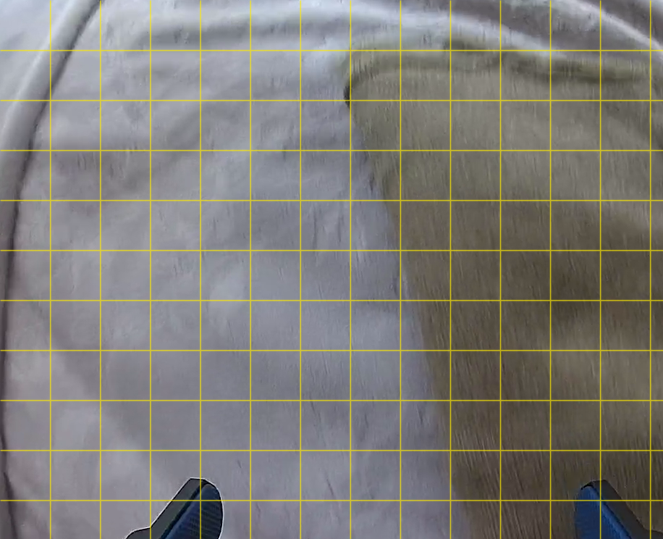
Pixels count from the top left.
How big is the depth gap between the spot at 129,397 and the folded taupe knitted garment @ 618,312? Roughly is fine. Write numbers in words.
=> four centimetres
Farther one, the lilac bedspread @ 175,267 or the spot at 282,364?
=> the lilac bedspread @ 175,267
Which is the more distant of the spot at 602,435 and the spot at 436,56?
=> the spot at 436,56
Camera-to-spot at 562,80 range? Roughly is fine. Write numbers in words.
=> twenty centimetres
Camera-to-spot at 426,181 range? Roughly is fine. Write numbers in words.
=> eighteen centimetres
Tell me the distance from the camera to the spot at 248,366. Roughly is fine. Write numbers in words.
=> eighteen centimetres
